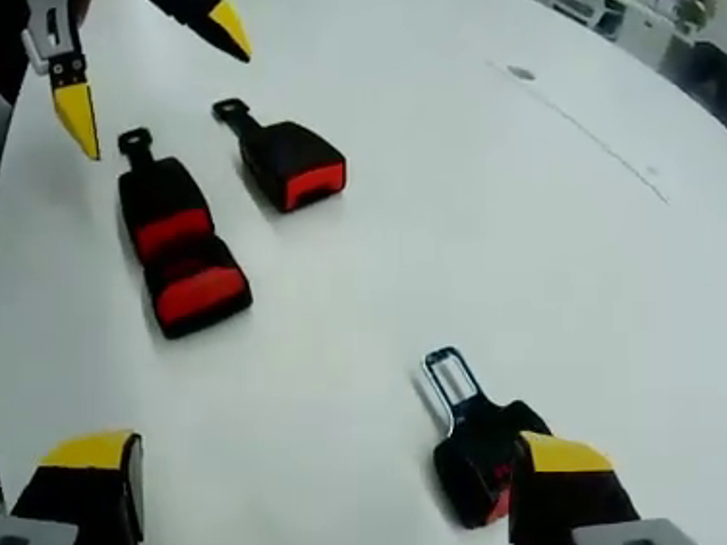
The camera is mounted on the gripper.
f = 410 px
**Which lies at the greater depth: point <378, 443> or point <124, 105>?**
point <124, 105>

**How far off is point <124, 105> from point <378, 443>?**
~15.0 in

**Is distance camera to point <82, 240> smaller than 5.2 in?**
nope

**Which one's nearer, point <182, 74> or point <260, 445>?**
point <260, 445>

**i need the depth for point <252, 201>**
~10.7 in

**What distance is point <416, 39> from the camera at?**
~19.4 in

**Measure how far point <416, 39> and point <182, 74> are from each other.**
~12.2 in

